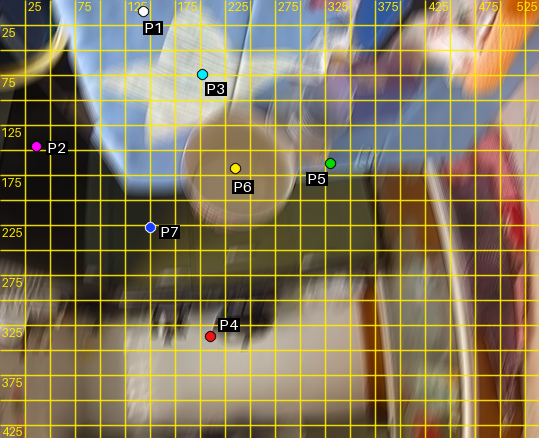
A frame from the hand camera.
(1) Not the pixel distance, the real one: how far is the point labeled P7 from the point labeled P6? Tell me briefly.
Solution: ~1348 millimeters
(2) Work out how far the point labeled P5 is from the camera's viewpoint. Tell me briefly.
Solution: The point labeled P5 sits about 591 millimeters away.
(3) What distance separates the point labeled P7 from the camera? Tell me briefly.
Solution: Looks like 1700 millimeters.
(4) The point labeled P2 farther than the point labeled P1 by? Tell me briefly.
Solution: About 789 millimeters.
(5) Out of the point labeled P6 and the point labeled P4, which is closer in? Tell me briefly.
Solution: That's the point labeled P6.
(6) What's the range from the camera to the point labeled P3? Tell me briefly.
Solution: Close to 362 millimeters.
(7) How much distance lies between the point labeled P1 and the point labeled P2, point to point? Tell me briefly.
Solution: Somewhere around 1035 millimeters.
